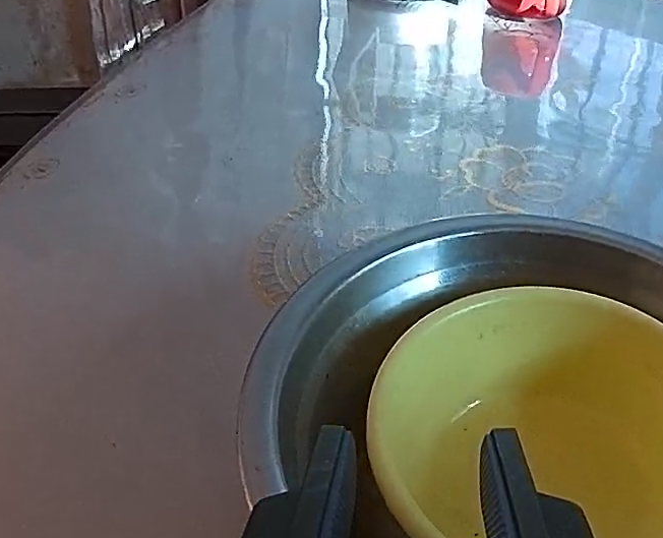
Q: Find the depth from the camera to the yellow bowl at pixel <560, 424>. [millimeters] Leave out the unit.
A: 196
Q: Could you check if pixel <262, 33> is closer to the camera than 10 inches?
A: no
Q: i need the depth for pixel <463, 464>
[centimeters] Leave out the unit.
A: 18.4
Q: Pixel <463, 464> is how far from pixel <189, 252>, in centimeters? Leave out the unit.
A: 17.4
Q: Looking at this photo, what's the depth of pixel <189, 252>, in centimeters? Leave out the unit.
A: 30.1
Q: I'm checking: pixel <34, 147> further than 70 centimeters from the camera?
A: no
